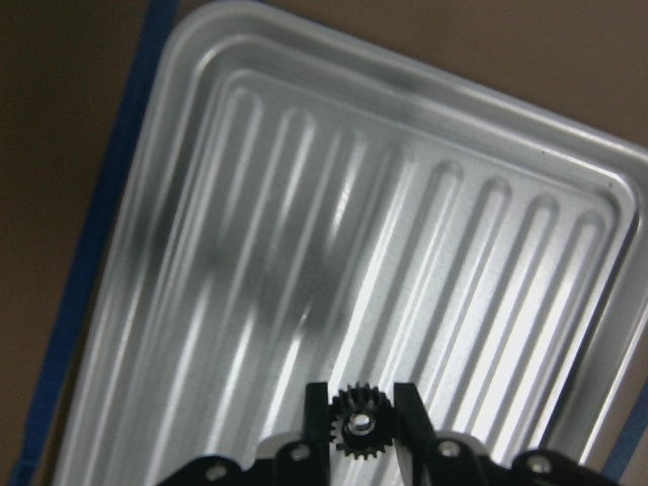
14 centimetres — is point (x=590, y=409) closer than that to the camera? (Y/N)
N
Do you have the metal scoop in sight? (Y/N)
N
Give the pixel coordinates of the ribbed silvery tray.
(x=304, y=201)
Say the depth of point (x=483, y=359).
~19.4 centimetres
